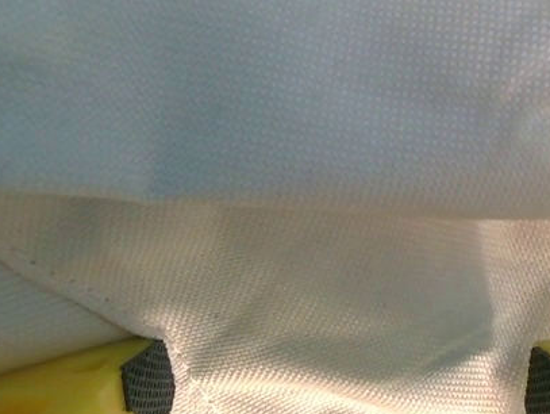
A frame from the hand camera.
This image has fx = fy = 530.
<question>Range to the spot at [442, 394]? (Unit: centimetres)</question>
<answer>Looks like 9.2 centimetres.</answer>
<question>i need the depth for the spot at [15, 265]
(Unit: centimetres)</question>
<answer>I'd estimate 7.2 centimetres.</answer>
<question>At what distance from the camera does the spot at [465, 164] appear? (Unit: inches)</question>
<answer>2.7 inches or so.</answer>
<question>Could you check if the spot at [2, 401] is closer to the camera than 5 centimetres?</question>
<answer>Nope</answer>
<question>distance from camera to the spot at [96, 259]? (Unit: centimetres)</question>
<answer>About 7.6 centimetres from the camera.</answer>
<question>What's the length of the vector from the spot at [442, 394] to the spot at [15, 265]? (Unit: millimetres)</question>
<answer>Best guess: 70 millimetres.</answer>
